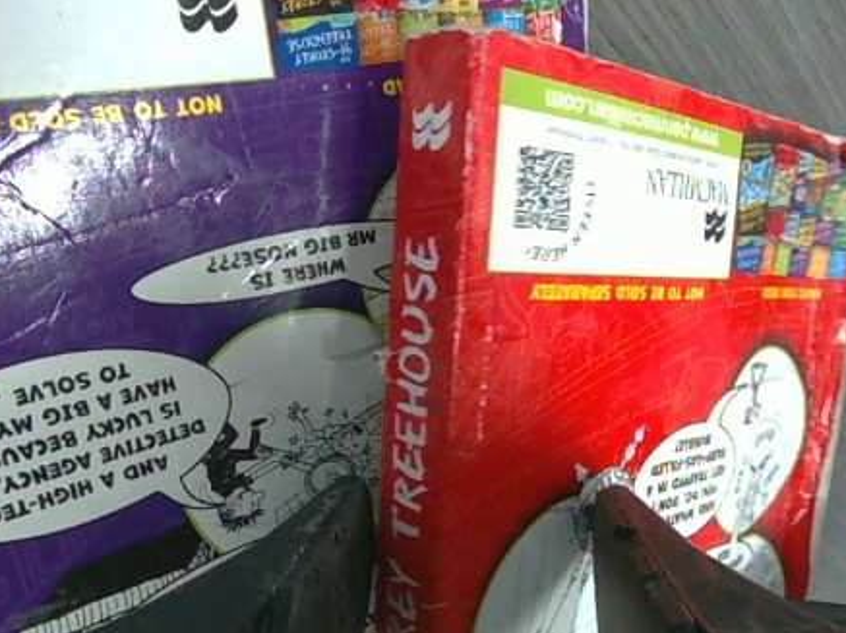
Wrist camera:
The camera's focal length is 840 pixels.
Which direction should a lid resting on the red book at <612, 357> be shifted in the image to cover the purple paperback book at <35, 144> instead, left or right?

Left

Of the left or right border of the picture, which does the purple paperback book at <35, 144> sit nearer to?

Left

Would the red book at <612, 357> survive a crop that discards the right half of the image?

No

